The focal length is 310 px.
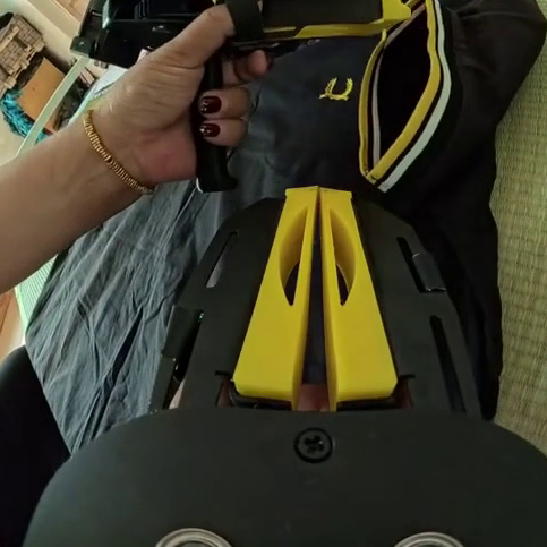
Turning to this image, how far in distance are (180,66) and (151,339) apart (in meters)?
0.216

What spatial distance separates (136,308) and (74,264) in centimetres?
19.5

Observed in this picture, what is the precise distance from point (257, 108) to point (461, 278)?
240 millimetres

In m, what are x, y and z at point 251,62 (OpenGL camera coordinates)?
(-0.015, 0.117, -0.152)

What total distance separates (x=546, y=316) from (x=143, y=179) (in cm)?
23.1

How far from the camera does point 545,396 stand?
11.4 cm

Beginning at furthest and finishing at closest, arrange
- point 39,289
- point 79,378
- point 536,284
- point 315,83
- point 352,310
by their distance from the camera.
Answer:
point 39,289, point 79,378, point 315,83, point 536,284, point 352,310

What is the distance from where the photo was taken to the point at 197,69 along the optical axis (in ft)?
0.439

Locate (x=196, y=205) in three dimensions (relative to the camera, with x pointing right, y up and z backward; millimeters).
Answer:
(-73, 61, -288)

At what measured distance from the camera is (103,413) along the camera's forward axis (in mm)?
281

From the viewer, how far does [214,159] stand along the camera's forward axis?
180mm

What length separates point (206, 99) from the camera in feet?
0.498

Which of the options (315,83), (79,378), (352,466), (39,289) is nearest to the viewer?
(352,466)

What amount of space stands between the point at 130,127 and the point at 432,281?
159 mm

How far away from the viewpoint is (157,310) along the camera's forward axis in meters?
0.269

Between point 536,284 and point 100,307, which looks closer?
point 536,284

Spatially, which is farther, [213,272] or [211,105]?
[211,105]

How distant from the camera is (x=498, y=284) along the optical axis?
0.140 meters

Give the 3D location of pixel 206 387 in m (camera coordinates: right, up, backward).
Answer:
(-0.014, -0.025, -0.066)

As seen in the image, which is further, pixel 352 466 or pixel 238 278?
pixel 238 278

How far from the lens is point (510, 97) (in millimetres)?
139

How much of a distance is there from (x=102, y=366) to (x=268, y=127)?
0.289 m

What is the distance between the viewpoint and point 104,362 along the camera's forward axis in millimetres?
302
